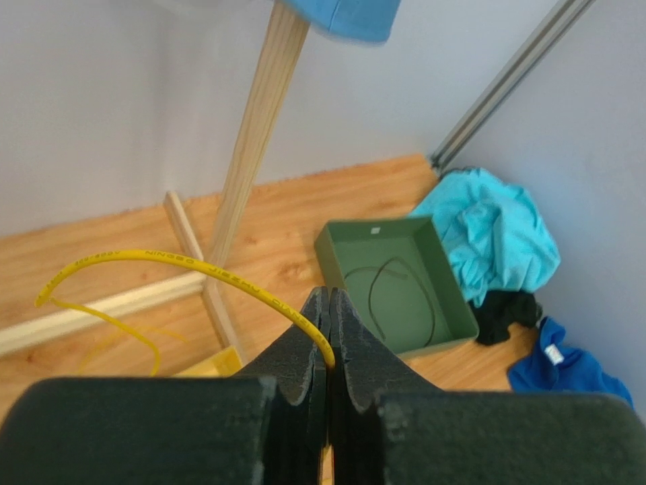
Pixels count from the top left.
Please tell me the depth of the spot at pixel 437,201 as seen from the camera.
734 mm
In this picture, how far from the camera is the spot at pixel 147,362?
495 mm
Looking at this photo, is the spot at pixel 204,119 farther from the camera than the spot at pixel 642,367? True or false?
false
What is the direct line distance between the spot at pixel 270,212 and the spot at pixel 524,148?
441 mm
